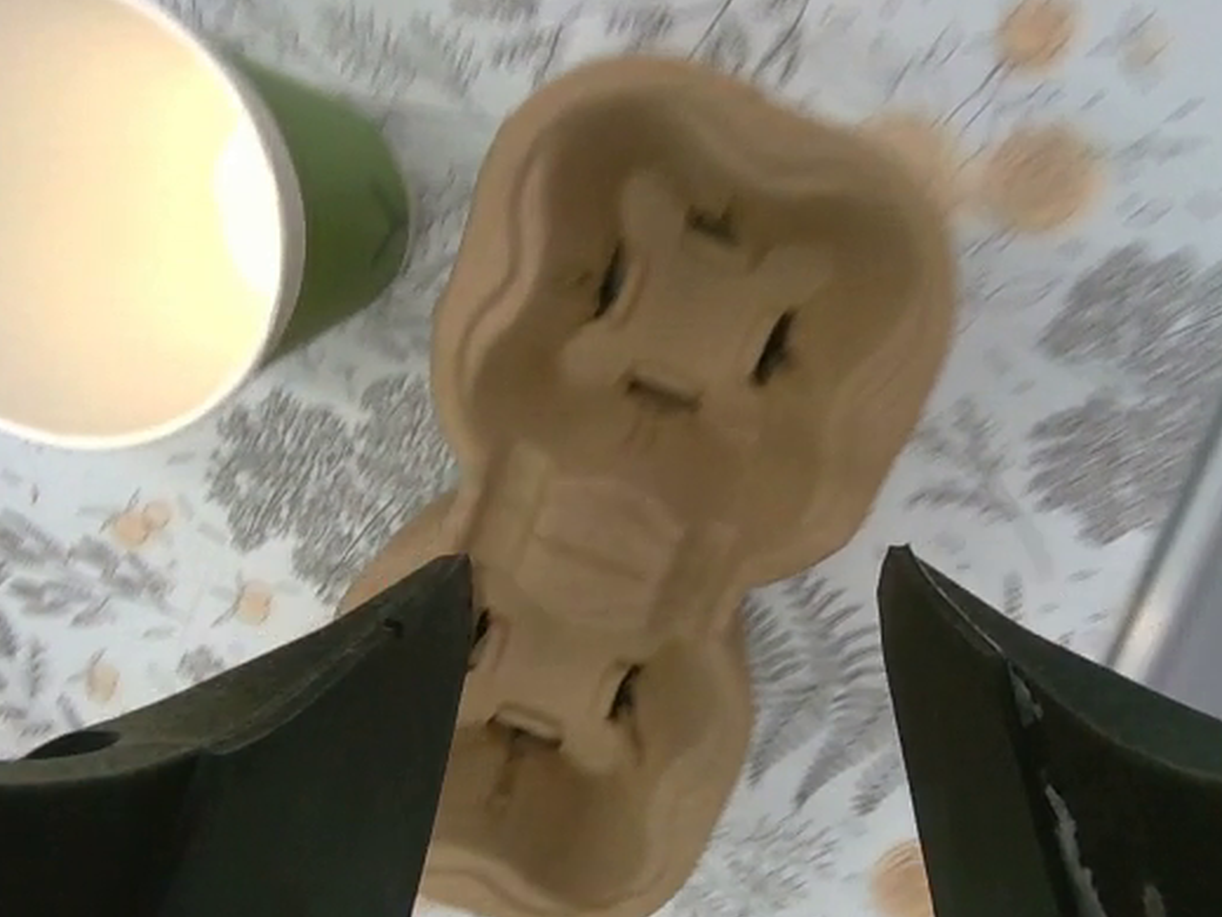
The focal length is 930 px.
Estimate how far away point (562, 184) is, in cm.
19.5
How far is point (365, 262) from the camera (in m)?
0.227
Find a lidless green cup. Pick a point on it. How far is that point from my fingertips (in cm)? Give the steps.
Where the fingertips would meet: pixel (676, 576), depth ≈ 14.9 cm
Lidless green cup: pixel (163, 212), depth ≈ 19.8 cm
Ahead = object depth - fingertip depth = 19.8 - 14.9 = 4.9 cm
Right of the fingertips ≈ -11.2 cm
Down from the fingertips ≈ -7.2 cm
Total distance = √(ahead² + right² + down²) = √(4.9² + (-11.2)² + (-7.2)²) = 14.2 cm
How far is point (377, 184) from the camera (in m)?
0.231
